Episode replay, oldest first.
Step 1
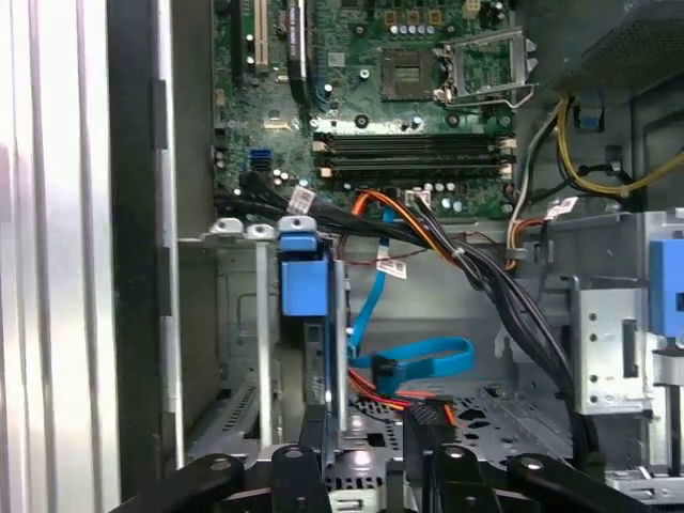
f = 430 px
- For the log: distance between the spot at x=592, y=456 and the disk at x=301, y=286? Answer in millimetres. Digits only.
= 159
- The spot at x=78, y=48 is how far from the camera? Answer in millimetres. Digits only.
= 185
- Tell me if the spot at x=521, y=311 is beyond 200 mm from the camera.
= Yes
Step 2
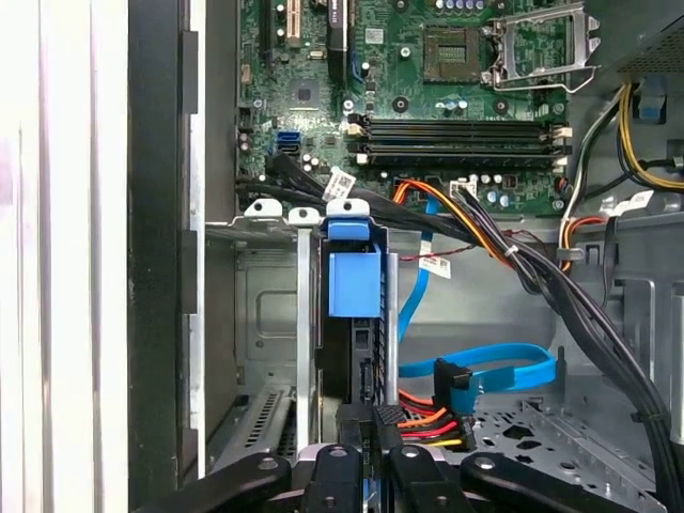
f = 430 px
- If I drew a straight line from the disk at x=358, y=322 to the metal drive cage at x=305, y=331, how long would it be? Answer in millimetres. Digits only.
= 23
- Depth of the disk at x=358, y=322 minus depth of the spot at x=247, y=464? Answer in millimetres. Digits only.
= 71
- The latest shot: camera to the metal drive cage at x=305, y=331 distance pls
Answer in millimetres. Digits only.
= 176
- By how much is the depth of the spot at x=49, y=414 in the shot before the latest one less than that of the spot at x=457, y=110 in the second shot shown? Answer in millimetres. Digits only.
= 126
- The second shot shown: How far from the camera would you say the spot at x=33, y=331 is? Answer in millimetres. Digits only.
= 329
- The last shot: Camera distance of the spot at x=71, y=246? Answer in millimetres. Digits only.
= 329
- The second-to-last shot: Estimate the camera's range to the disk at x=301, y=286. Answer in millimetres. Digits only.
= 205
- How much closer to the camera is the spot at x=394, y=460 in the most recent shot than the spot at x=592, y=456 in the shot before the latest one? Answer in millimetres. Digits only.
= 87
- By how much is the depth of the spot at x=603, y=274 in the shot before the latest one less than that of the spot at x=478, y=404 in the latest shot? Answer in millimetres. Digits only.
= 92
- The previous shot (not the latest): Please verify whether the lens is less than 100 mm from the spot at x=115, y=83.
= No
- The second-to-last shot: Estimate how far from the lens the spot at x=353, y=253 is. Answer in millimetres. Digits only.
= 311
